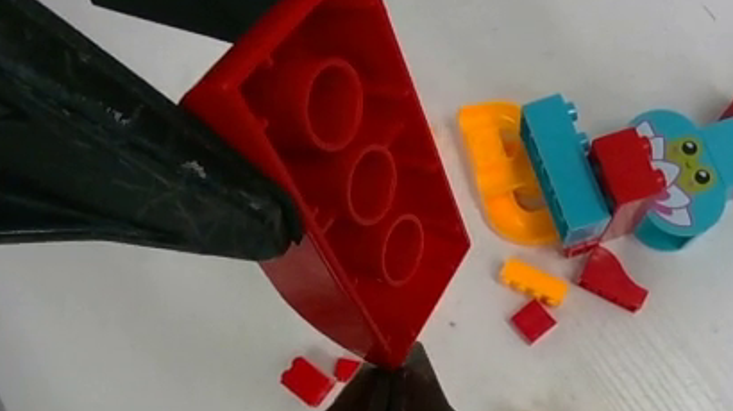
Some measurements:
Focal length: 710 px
Prompt: With col = int(2 * x / width), which index would the small red plastic brick at (605, 276) get, column 1 or column 0?
Response: column 1

Prompt: If the arm swaps the places of the small red block at (303, 377) and the small red plastic brick at (605, 276), which way does the small red plastic brick at (605, 276) travel in the image, left or right?
Response: left

